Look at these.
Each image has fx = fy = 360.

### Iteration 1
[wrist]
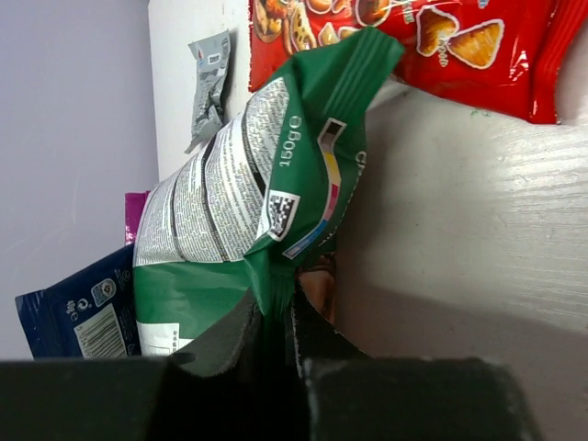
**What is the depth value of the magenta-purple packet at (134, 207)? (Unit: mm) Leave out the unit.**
315

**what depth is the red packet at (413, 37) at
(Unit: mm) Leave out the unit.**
107


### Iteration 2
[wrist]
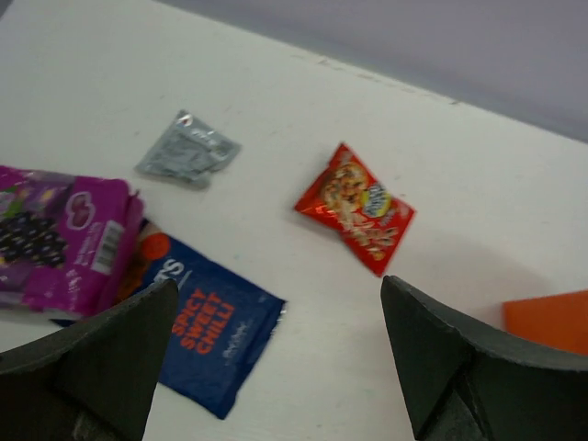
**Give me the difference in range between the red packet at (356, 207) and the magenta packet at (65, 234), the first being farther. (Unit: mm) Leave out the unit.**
124

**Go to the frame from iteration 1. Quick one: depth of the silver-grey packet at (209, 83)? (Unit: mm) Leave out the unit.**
309

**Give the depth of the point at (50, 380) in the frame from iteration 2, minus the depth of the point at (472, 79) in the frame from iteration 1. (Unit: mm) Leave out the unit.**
-34


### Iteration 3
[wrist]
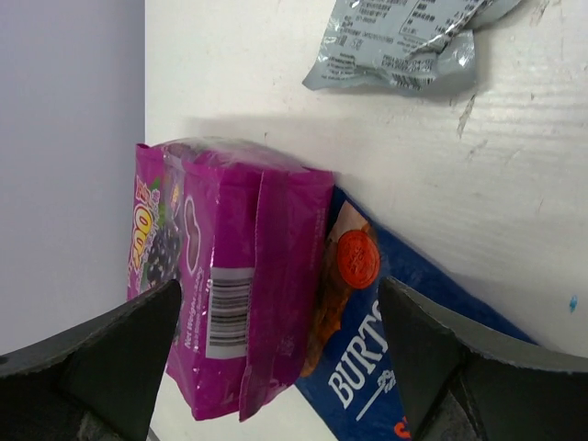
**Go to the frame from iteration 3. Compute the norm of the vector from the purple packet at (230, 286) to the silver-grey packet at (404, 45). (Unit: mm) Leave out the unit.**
127

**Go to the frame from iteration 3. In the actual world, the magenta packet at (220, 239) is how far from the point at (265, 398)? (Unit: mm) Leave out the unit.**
100


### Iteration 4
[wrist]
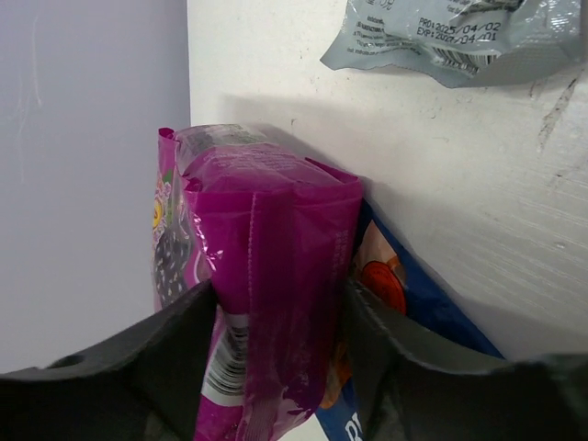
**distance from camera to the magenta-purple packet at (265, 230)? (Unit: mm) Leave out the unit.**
122

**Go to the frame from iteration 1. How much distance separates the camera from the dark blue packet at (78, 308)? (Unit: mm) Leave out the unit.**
180

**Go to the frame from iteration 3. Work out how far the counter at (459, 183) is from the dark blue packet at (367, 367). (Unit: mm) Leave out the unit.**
105

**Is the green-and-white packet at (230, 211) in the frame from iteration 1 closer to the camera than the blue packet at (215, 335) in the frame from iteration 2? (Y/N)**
Y

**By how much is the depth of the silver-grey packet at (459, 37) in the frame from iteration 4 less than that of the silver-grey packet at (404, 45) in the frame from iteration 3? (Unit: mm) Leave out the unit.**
57

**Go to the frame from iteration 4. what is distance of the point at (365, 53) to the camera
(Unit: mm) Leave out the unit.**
129

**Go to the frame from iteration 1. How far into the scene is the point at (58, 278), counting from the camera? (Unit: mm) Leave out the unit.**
514

